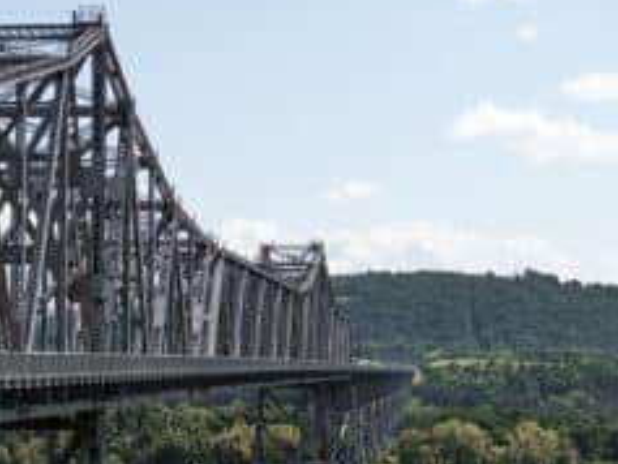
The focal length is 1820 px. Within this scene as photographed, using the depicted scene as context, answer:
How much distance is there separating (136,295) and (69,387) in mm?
25552

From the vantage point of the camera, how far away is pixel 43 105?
51.6 metres

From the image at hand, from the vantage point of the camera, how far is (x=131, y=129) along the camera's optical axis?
2412 inches

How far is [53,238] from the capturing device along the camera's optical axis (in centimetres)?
5941

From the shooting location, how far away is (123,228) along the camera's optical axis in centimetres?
5937

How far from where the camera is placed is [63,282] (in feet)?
160

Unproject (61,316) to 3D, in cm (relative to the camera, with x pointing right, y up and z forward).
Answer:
(-675, -231, 4935)

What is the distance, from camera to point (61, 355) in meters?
42.1

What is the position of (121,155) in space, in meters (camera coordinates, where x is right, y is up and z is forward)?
(-6.30, 2.58, 60.85)

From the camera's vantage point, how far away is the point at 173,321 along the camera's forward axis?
7426 cm

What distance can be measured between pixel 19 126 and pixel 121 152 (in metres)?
14.2

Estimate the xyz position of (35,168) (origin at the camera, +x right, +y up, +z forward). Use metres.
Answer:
(-8.31, 1.94, 54.96)

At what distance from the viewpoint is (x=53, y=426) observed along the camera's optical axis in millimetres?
43875

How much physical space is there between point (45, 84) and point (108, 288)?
27.2 feet

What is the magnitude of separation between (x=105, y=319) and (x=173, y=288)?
15044 millimetres

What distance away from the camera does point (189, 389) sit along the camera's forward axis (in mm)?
59506
